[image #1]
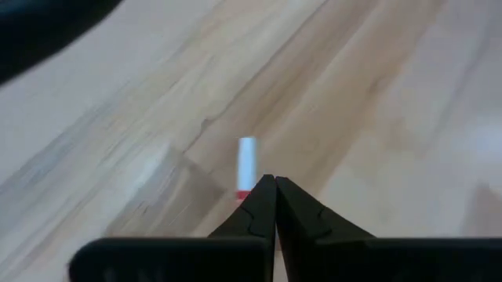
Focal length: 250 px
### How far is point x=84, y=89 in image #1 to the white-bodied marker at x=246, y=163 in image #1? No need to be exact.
10 cm

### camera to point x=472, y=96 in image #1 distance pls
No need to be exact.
19 cm

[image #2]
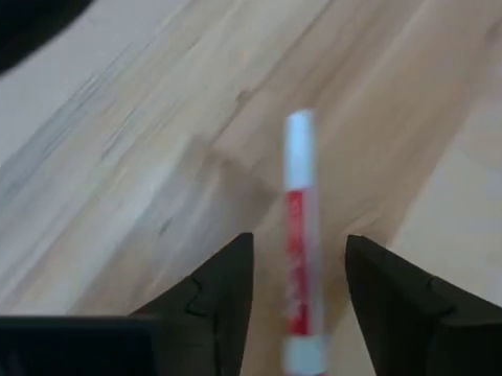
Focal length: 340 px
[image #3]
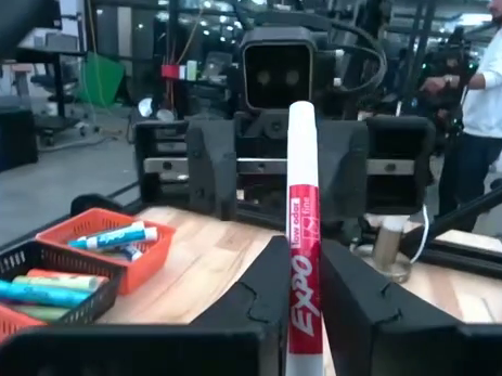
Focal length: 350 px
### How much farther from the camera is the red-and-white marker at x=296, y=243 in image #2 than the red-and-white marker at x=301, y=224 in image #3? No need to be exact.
2 cm

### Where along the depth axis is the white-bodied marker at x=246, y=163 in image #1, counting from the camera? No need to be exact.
15 cm

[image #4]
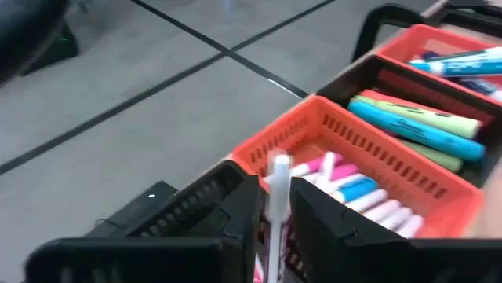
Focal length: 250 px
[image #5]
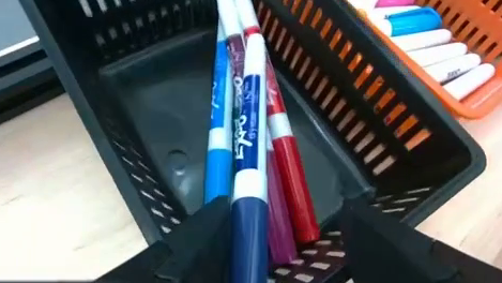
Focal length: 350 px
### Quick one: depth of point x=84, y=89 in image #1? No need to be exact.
14 cm

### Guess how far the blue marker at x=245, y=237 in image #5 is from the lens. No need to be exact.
10 cm

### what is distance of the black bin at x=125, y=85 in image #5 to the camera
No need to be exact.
18 cm

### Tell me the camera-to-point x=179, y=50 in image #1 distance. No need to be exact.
16 cm

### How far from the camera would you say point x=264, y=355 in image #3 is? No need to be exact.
4 cm

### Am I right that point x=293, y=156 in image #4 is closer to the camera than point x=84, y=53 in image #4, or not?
yes

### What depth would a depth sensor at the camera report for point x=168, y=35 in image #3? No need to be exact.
439 cm

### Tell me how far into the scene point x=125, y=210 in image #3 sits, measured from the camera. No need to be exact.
66 cm

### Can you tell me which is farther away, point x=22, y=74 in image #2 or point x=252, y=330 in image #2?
point x=22, y=74 in image #2

